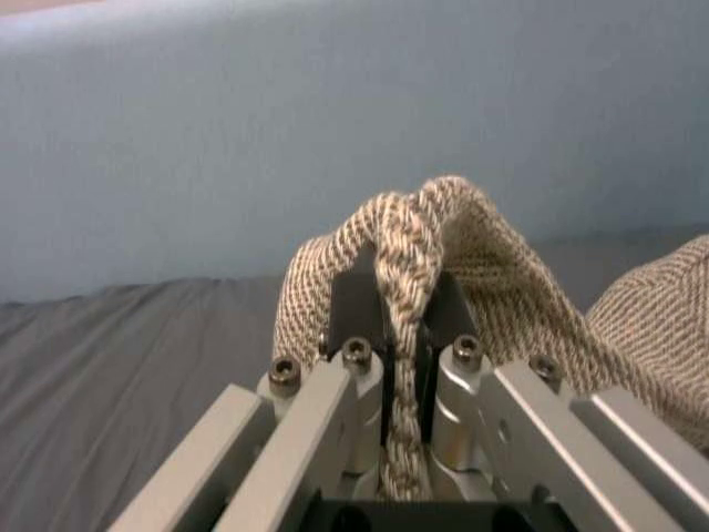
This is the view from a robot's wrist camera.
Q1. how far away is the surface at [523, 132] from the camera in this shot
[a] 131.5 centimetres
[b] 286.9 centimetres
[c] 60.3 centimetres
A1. [c] 60.3 centimetres

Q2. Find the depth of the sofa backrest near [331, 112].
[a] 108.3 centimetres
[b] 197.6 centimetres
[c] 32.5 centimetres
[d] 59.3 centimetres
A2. [d] 59.3 centimetres

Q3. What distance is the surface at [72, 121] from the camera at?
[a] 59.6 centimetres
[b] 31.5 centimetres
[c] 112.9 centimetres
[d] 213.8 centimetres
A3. [a] 59.6 centimetres

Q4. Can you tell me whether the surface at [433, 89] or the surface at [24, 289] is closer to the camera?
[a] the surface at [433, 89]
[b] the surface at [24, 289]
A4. [a] the surface at [433, 89]

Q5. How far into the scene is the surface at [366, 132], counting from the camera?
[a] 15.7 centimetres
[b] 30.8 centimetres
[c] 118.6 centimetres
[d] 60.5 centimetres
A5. [d] 60.5 centimetres

